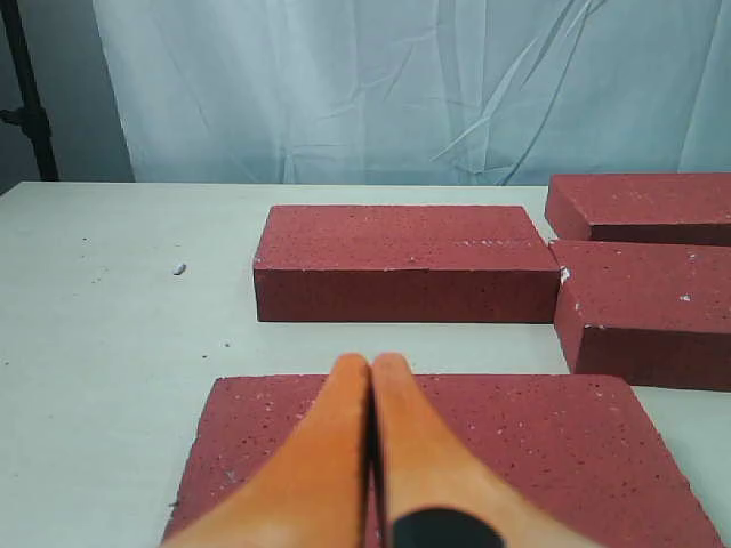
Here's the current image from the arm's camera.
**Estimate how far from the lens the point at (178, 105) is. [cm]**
The camera's distance to the point at (178, 105) comes out to 70.4 cm.

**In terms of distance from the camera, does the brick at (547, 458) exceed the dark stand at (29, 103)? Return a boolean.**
False

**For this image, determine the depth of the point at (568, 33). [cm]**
Looking through the camera, the point at (568, 33) is about 64.6 cm away.

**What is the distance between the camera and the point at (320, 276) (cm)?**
From the lens, the point at (320, 276) is about 43.4 cm away.

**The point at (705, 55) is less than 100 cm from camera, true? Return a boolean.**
True

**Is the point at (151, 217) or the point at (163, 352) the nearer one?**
Measured from the camera, the closer of the point at (151, 217) and the point at (163, 352) is the point at (163, 352).

